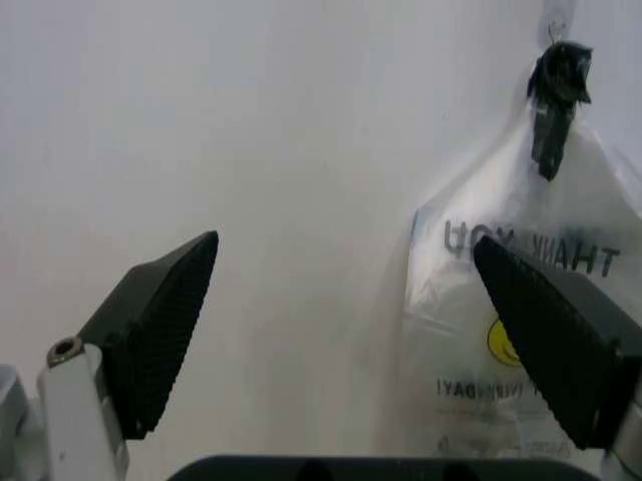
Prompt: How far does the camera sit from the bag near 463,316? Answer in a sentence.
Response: The estimated depth of the bag near 463,316 from the camera is 39.8 centimeters.

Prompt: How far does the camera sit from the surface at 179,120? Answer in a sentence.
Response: The estimated depth of the surface at 179,120 from the camera is 38.5 centimeters.

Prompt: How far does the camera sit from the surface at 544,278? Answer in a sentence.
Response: The estimated depth of the surface at 544,278 from the camera is 9.0 centimeters.

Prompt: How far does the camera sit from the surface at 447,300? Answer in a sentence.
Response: The estimated depth of the surface at 447,300 from the camera is 39.5 centimeters.

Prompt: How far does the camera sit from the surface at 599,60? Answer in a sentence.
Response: The estimated depth of the surface at 599,60 from the camera is 40.8 centimeters.

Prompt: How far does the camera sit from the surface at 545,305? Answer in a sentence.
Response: The estimated depth of the surface at 545,305 from the camera is 8.7 centimeters.

